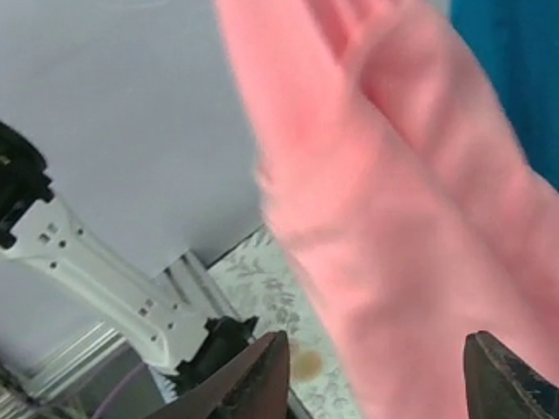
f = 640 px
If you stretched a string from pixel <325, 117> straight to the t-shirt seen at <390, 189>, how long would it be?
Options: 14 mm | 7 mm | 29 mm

29 mm

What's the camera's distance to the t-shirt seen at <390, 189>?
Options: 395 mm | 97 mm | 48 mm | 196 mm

196 mm

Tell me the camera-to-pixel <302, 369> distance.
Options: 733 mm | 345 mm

733 mm

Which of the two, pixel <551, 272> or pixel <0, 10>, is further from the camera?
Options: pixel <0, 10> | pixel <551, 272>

pixel <0, 10>

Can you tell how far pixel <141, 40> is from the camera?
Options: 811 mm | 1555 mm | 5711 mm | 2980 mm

811 mm

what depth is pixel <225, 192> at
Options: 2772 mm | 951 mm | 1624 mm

951 mm

